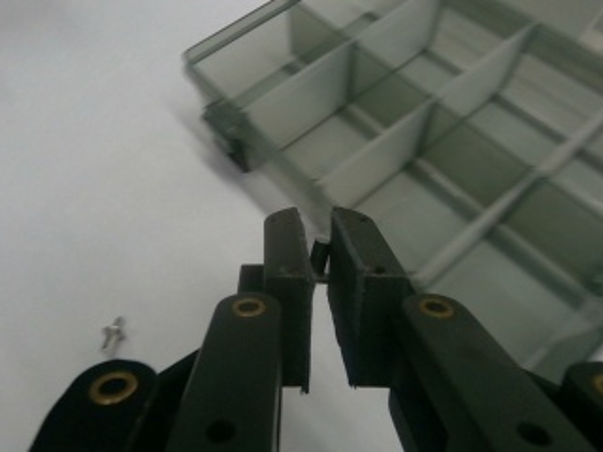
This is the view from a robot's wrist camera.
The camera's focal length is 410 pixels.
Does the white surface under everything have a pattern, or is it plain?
Plain, no pattern
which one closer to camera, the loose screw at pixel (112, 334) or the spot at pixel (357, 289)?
the spot at pixel (357, 289)
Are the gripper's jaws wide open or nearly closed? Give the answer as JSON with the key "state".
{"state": "nearly closed"}
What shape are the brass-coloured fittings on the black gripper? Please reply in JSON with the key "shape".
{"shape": "round"}
